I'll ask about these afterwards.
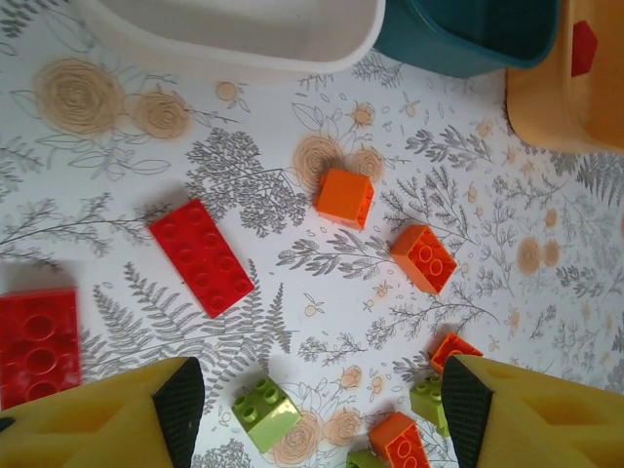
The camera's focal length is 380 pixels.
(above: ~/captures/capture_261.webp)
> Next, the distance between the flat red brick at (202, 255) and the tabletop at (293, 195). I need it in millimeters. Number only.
78
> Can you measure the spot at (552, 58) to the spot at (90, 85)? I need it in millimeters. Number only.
340
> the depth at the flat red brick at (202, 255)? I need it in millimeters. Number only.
213
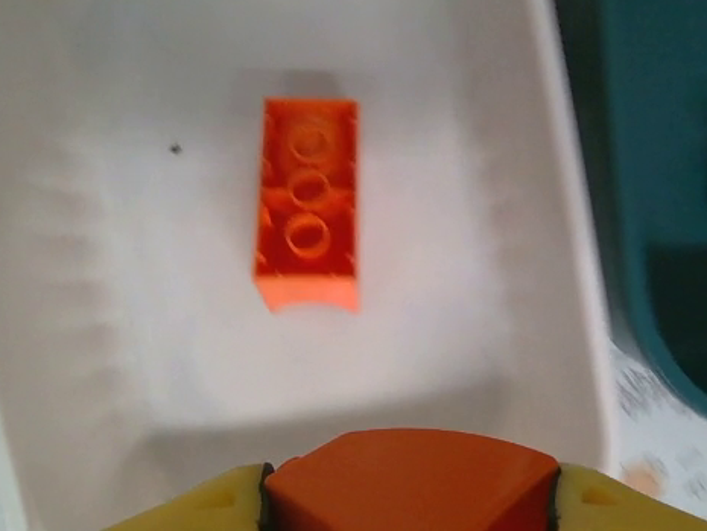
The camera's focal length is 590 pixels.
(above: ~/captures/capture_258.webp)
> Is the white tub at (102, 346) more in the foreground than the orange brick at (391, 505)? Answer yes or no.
No
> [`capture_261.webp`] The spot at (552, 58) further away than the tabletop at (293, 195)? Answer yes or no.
Yes
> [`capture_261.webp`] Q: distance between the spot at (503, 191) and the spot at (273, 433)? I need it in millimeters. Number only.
299
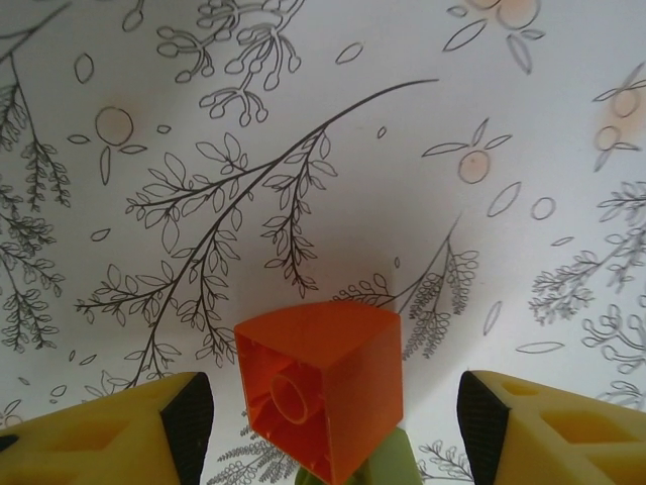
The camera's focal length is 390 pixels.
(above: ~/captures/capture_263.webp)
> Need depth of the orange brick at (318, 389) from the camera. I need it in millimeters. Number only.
86
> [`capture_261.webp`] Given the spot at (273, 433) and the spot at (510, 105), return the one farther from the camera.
spot at (510, 105)
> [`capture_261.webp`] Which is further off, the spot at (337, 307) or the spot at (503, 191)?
spot at (503, 191)
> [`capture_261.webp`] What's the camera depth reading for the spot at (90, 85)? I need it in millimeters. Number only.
201
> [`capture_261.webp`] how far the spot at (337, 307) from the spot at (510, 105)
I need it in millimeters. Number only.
253
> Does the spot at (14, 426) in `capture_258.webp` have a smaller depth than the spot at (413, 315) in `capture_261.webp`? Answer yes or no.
Yes
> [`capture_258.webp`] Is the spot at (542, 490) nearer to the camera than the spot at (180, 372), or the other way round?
spot at (542, 490)
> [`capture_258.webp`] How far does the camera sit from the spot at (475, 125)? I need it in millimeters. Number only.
205
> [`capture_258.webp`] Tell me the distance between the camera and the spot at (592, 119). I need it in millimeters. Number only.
164
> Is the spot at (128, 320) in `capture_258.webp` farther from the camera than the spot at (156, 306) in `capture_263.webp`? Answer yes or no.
Yes
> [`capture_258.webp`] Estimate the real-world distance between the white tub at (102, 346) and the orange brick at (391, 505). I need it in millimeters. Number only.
158
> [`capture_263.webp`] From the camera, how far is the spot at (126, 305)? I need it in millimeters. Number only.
106
